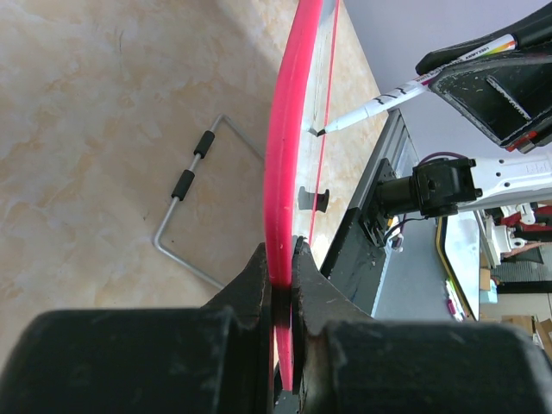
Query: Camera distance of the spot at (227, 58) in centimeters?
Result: Close to 35.2 cm.
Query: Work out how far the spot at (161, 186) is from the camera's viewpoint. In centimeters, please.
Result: Roughly 26.5 cm.
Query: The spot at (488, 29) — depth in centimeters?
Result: Looks like 62.9 cm.
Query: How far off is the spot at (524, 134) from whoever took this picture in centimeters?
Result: Close to 22.7 cm.
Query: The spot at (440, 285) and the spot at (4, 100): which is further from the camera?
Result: The spot at (440, 285) is farther.
